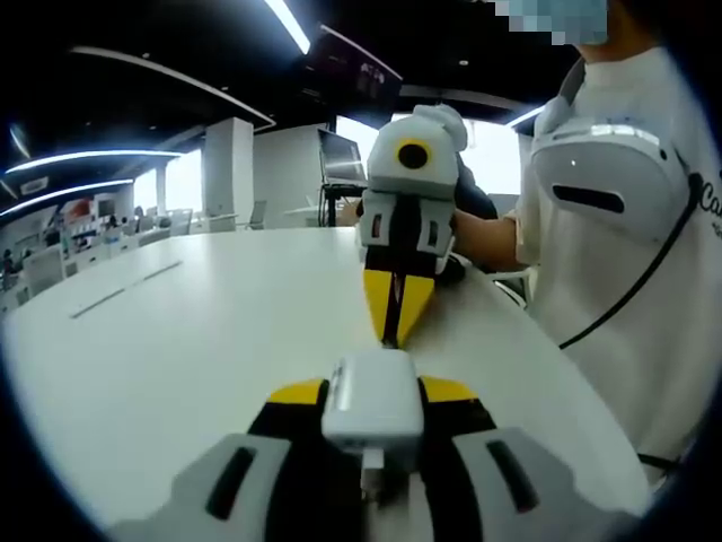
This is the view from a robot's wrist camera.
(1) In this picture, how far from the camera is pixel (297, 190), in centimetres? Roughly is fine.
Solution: about 471 cm
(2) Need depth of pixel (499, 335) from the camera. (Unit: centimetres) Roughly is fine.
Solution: about 17 cm
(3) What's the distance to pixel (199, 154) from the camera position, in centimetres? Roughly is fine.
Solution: about 434 cm
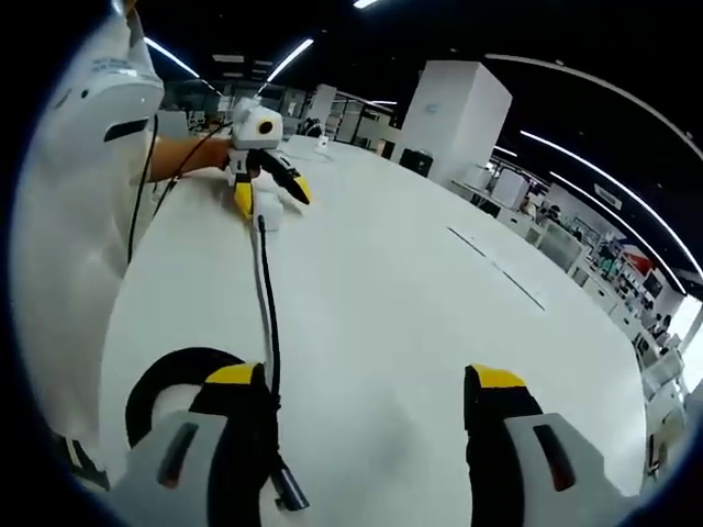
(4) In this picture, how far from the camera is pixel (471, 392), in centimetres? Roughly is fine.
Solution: about 9 cm
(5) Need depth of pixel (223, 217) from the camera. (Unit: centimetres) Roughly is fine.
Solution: about 26 cm
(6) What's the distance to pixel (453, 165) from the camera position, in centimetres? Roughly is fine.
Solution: about 273 cm
